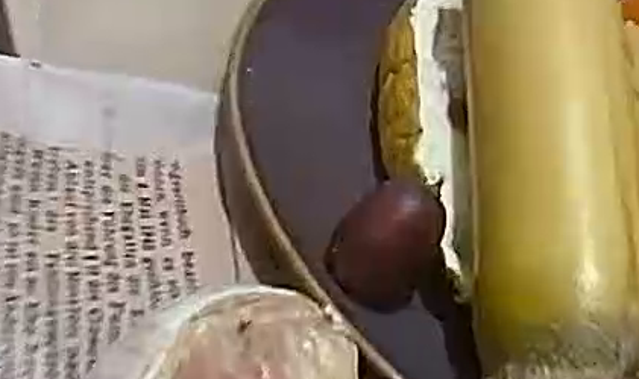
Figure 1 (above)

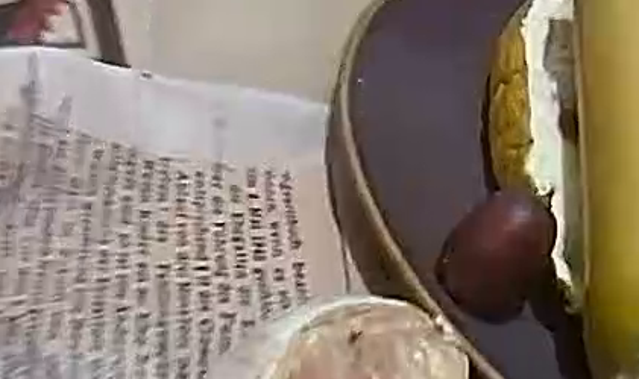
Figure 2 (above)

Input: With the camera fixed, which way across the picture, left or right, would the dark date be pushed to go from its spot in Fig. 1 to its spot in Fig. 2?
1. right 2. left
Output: 1. right
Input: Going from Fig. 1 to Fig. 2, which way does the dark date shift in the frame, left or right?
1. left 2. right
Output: 2. right
